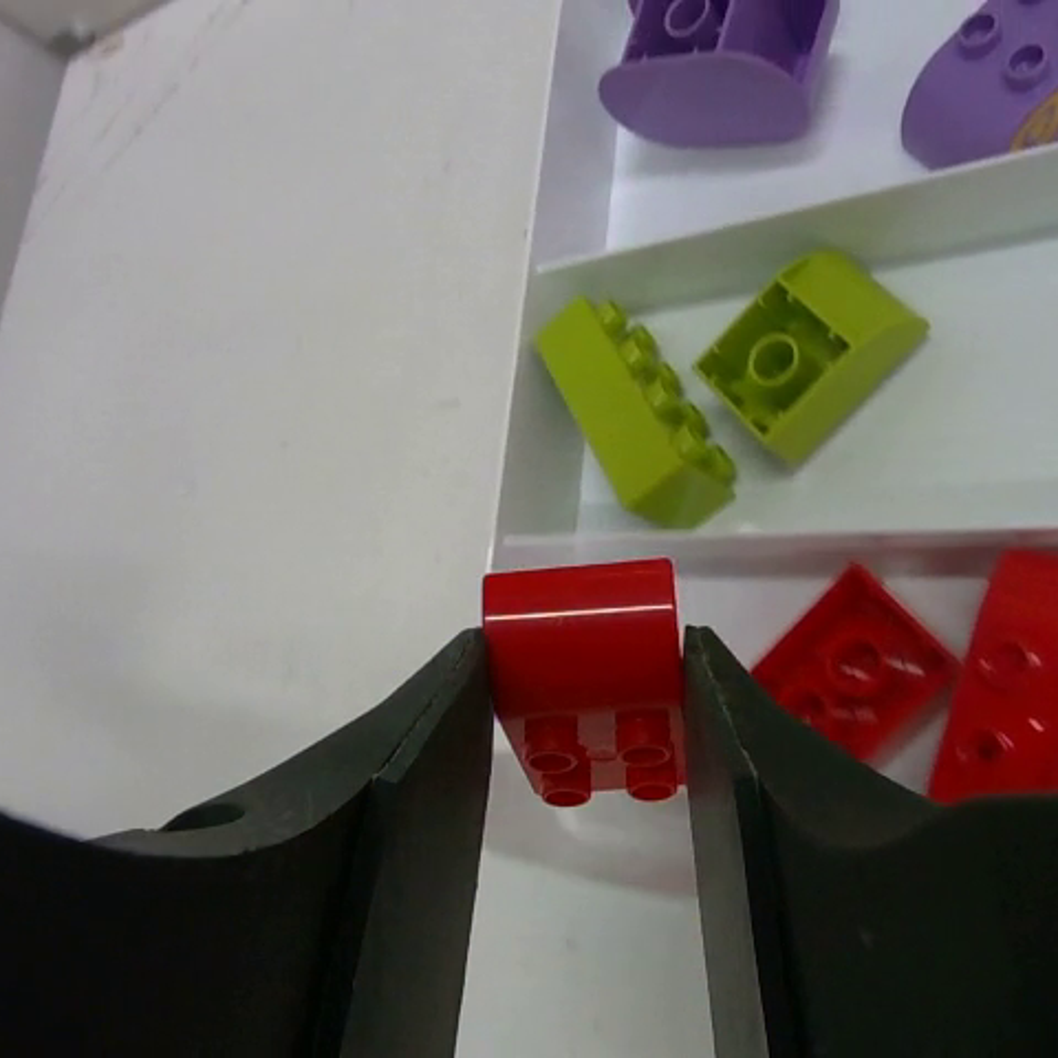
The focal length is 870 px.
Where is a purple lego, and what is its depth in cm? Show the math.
Location: (713, 71)
Edges: (605, 73), (818, 73)
Span in pixels = 818 - 605 = 213 px
True span ~ 5.7 cm
Distance = focal length * true span / span in pixels = 870 * 5.7 / 213 = 23.3 cm
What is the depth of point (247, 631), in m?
0.336
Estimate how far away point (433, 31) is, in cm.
35.9
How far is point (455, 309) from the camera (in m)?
0.313
